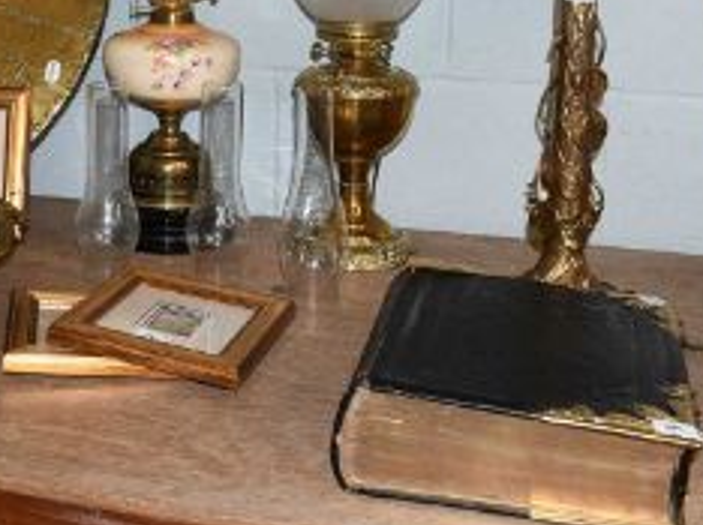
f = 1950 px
wondering how long the large old book at (521,403) is
(A) 0.30 metres (B) 0.48 metres
Answer: (A)
How far does the camera sit from the large old book at (521,403)?
(A) 2.60 metres (B) 1.66 metres
Answer: (B)
